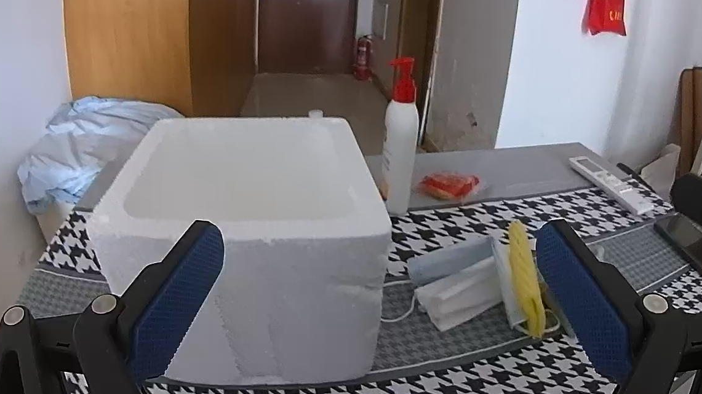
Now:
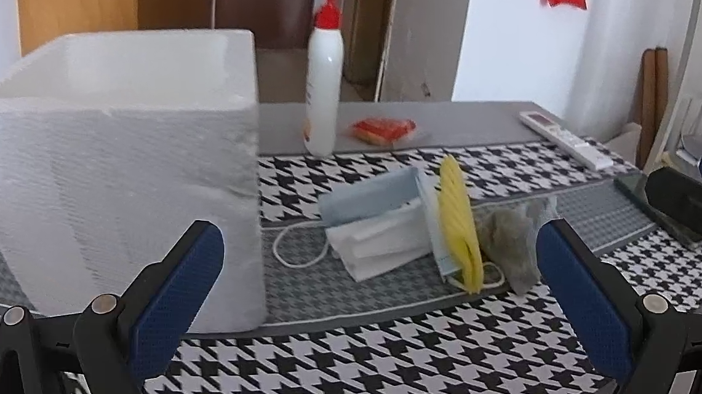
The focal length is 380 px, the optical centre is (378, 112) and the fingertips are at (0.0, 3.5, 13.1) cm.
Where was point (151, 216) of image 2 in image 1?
[296, 309]
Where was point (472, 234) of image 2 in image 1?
[536, 290]
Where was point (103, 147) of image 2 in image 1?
[262, 266]
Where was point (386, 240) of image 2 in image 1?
[465, 297]
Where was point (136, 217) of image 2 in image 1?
[284, 311]
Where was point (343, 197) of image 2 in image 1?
[429, 263]
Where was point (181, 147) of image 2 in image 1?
[334, 262]
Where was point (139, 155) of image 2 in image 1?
[295, 270]
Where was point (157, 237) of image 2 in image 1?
[299, 322]
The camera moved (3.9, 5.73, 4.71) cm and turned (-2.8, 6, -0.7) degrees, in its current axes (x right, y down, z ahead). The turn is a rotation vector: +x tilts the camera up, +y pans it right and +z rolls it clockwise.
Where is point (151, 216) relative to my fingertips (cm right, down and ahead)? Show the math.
Match in image 1: (296, 309)
Lens distortion: too large to triangulate
Depth by eye ≈ 15.6 cm
Right of the camera ≈ -11.1 cm
Down from the camera ≈ 5.1 cm
Offset = (right, down, depth) − fingertips = (-11.1, 5.1, 15.6) − (0.0, 3.5, 13.1) = (-11.1, 1.6, 2.5) cm
Between the fingers? no
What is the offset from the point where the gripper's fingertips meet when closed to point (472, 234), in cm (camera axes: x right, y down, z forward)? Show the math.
Match in image 1: (536, 290)
Lens distortion: too large to triangulate
Depth by eye ≈ 25.9 cm
Right of the camera ≈ 6.8 cm
Down from the camera ≈ 8.8 cm
Offset = (right, down, depth) − fingertips = (6.8, 8.8, 25.9) − (0.0, 3.5, 13.1) = (6.8, 5.3, 12.8) cm
Between the fingers? no
